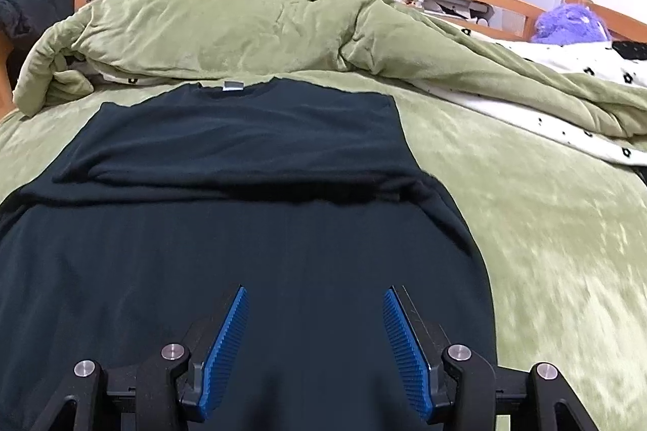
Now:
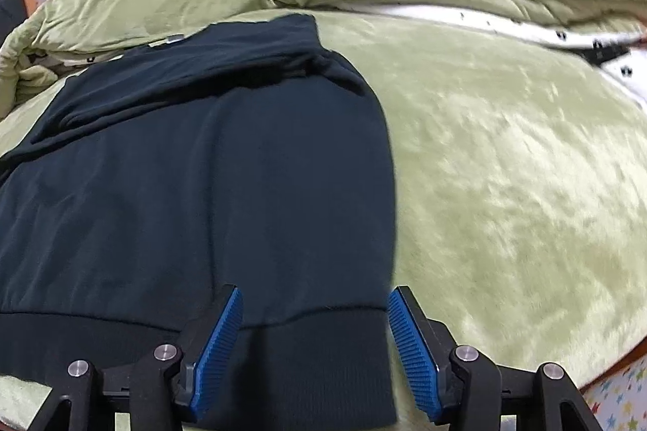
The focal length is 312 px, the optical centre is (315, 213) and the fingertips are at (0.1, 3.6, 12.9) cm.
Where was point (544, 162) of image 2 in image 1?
[612, 343]
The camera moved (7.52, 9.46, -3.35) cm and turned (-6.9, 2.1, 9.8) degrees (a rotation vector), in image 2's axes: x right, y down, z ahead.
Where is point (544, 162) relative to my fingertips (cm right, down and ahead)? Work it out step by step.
In image 1: (612, 343)
Lens distortion: too large to triangulate
Estimated depth: about 21.8 cm
Right of the camera: about 20.2 cm
Down from the camera: about -4.5 cm
From the fingertips = (right, down, depth) - fingertips = (20.2, -4.5, 21.8) - (0.1, 3.6, 12.9) = (20.1, -8.1, 8.9) cm
Between the fingers? no
